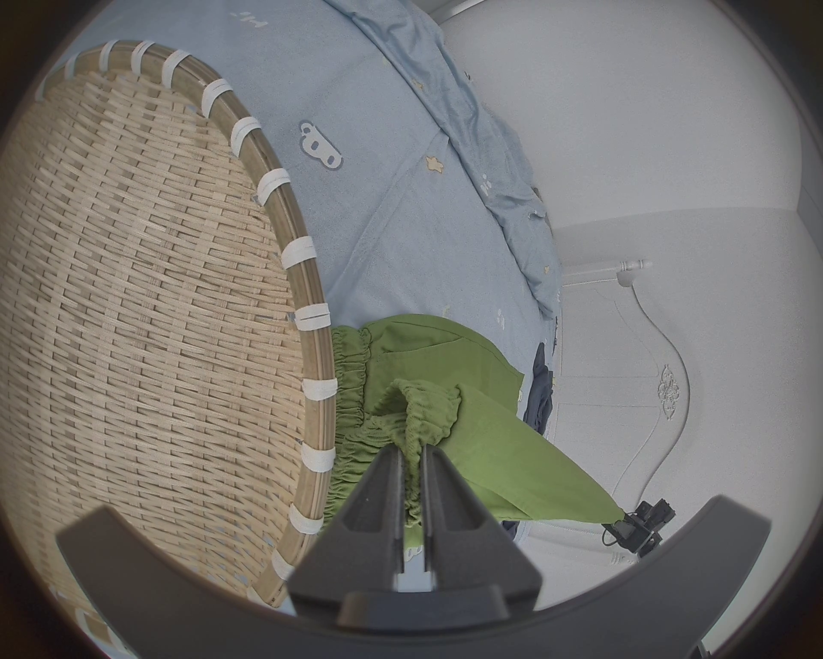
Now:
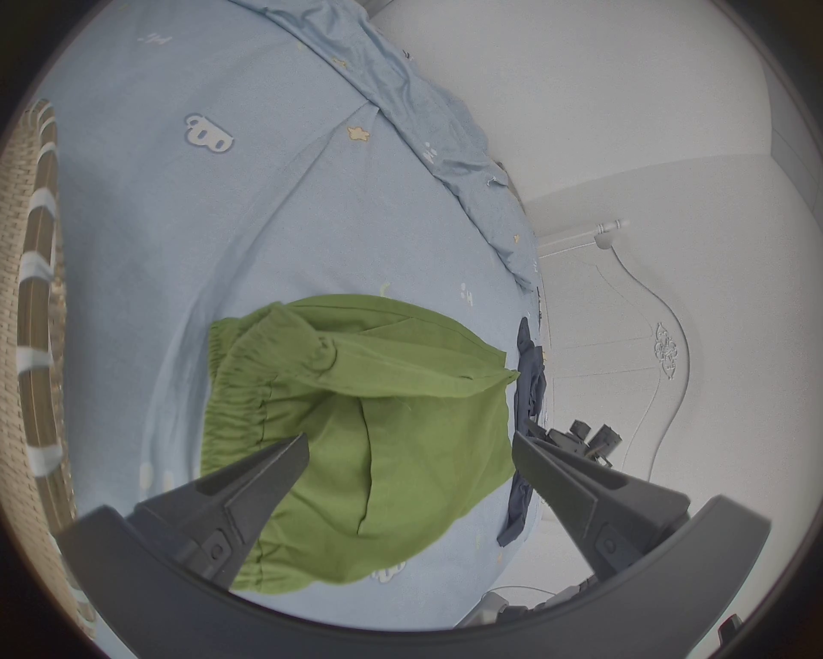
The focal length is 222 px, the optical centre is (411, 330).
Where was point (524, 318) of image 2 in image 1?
[541, 343]
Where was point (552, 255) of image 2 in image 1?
[574, 286]
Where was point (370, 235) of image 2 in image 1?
[440, 263]
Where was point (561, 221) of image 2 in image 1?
[587, 253]
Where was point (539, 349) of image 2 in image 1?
[550, 374]
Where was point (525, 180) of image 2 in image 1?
[557, 208]
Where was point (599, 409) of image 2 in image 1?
[598, 438]
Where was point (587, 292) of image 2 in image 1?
[602, 326]
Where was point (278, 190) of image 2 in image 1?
[379, 215]
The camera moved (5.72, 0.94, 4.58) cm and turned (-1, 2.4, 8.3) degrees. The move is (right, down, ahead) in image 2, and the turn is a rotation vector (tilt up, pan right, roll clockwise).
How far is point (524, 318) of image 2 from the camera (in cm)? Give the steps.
Match in image 1: (541, 343)
Lens distortion: too large to triangulate
Depth ≈ 71.4 cm
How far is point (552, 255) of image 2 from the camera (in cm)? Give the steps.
Match in image 1: (574, 286)
Lens distortion: too large to triangulate
Depth ≈ 107.4 cm
